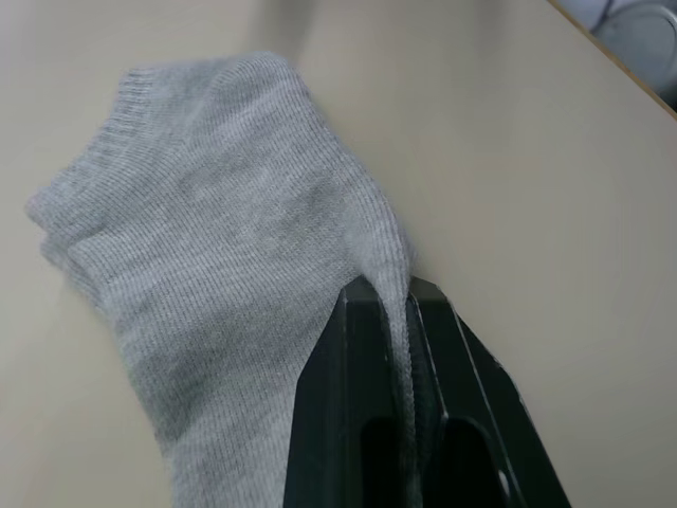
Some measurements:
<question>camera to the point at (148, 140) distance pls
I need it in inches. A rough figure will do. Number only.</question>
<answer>5</answer>
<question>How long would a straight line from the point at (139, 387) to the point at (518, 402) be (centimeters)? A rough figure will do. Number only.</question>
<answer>8</answer>
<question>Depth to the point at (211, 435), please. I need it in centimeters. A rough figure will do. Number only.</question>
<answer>8</answer>
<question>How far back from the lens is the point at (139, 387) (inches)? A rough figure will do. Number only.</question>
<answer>3</answer>
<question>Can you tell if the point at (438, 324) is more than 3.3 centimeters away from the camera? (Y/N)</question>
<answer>Y</answer>
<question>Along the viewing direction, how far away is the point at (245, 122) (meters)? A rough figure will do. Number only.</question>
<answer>0.11</answer>
